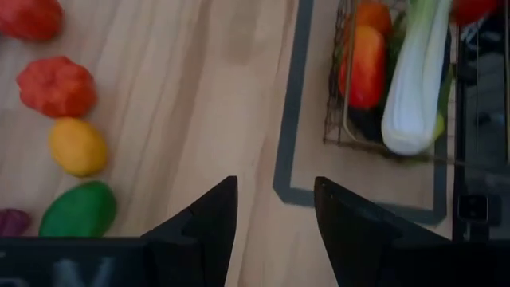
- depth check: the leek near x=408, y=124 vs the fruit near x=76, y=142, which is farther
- The fruit.
